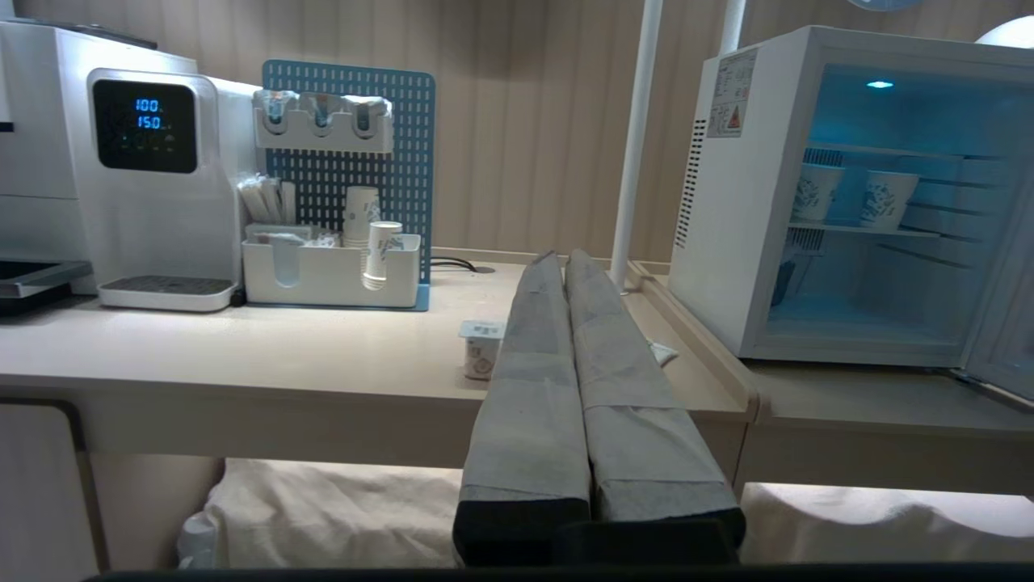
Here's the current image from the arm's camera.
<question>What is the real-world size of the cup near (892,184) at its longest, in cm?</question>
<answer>Best guess, 8.8cm.</answer>
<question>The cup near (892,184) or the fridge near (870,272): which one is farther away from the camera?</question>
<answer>The fridge.</answer>
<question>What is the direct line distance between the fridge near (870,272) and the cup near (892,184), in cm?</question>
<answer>Just about 20.8cm.</answer>
